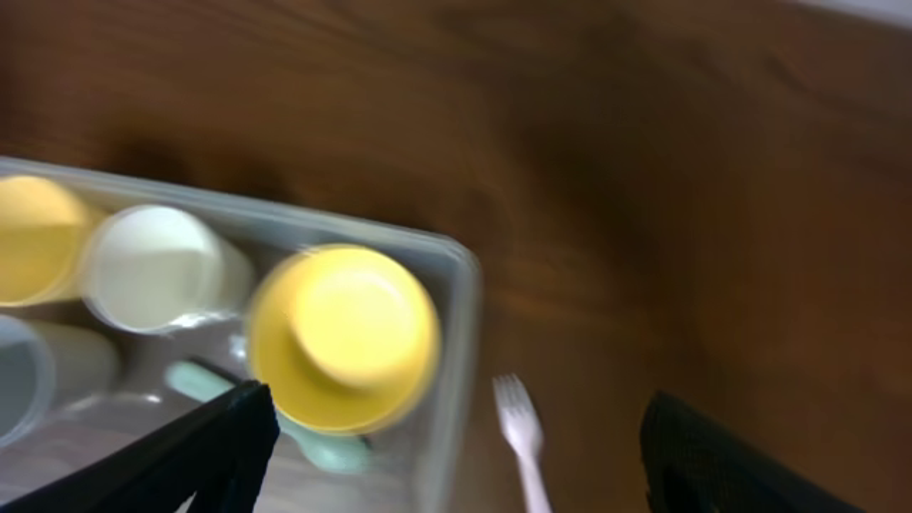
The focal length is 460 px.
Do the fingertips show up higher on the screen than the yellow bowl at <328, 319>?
no
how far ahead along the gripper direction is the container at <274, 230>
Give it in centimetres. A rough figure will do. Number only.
21
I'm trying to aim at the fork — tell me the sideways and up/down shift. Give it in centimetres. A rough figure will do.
right by 5 / down by 19
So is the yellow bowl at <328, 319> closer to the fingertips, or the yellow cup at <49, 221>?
yellow bowl
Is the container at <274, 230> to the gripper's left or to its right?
left
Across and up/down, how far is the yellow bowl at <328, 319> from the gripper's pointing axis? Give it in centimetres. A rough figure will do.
left by 9 / down by 11
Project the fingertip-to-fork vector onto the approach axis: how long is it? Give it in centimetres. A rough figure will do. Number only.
19
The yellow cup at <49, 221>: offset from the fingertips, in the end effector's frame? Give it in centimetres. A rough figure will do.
left by 25 / down by 3 / forward by 19
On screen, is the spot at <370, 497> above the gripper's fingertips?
no
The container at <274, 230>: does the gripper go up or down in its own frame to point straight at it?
down
